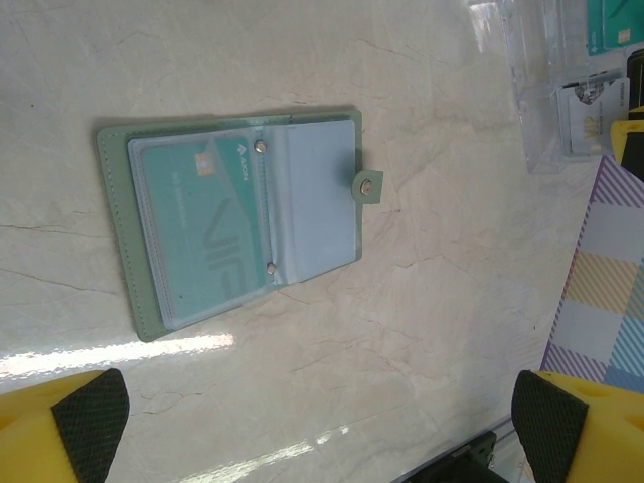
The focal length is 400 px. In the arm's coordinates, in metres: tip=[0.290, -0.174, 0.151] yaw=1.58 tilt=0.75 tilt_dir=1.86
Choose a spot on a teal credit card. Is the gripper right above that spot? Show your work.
Teal credit card: at (204, 238)
Spot straight below the gripper: (137, 267)
Gap right in the picture ≈ 0.033 m
Gap up in the picture ≈ 0.009 m
Picture right, in the arm's axes = (cos(yaw), sin(yaw)) = (cos(1.58), sin(1.58)) = (-0.009, 1.000)
Picture up, in the arm's axes = (-sin(yaw), cos(yaw)) = (-1.000, -0.009)
Move = gap right · picture right + gap up · picture up = 0.033 · (-0.009, 1.000) + 0.009 · (-1.000, -0.009) = (-0.009, 0.033) m
Target = tip + move = (0.290, -0.174) + (-0.009, 0.033) = (0.281, -0.141) m
Length of the move = √((-0.009)² + 0.033²) = 0.034 m
Lined up (within 0.02 m)? 0.034 ≥ 0.02, so no
